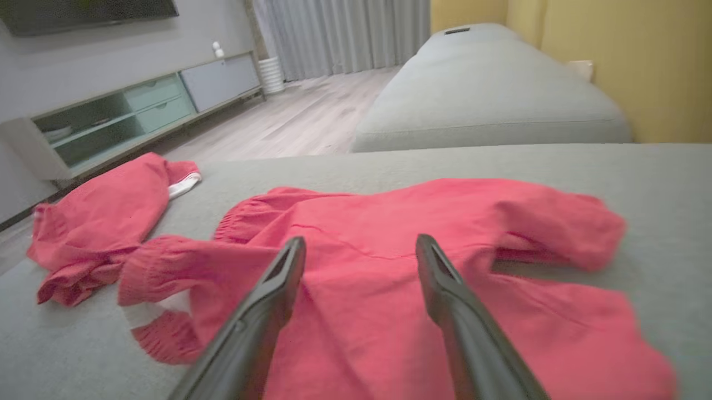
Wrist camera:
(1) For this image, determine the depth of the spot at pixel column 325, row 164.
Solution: Around 392 mm.
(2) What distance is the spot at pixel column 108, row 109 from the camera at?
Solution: Around 1780 mm.
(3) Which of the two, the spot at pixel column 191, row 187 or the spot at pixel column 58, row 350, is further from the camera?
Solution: The spot at pixel column 191, row 187.
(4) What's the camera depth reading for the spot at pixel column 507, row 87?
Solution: Around 597 mm.
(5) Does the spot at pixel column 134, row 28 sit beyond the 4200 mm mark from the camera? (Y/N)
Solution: N.
